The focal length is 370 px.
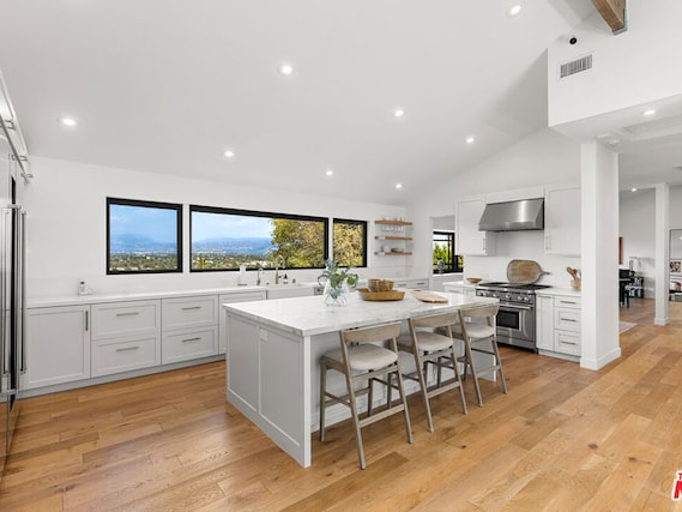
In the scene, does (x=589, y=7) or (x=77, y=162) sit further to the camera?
(x=77, y=162)

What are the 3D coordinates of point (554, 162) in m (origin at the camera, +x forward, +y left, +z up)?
(5.29, -3.06, 1.34)

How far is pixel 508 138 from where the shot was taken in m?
5.54

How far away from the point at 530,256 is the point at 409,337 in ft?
11.0

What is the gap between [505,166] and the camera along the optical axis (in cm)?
588

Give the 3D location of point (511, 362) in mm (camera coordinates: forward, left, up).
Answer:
(4384, -2019, -1264)

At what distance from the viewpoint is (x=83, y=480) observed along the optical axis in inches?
85.9

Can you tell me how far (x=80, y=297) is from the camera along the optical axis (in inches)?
149

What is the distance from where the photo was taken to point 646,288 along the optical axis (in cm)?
969

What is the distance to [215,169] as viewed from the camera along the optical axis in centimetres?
477

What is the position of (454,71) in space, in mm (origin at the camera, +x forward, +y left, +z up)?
(3795, -1167, 1889)

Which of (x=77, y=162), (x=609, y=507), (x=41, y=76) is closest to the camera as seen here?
(x=609, y=507)

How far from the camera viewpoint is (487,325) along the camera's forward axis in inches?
142

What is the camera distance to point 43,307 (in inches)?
135

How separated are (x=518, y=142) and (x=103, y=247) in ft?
19.1

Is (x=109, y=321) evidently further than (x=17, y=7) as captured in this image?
Yes

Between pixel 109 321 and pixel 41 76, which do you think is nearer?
pixel 41 76

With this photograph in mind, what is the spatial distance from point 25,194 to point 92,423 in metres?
2.46

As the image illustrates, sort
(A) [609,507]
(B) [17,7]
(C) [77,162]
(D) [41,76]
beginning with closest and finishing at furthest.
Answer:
(A) [609,507] < (B) [17,7] < (D) [41,76] < (C) [77,162]

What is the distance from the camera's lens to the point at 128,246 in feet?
14.7

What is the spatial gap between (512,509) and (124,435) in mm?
2558

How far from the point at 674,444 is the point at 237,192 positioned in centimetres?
512

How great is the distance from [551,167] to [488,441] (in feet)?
14.1
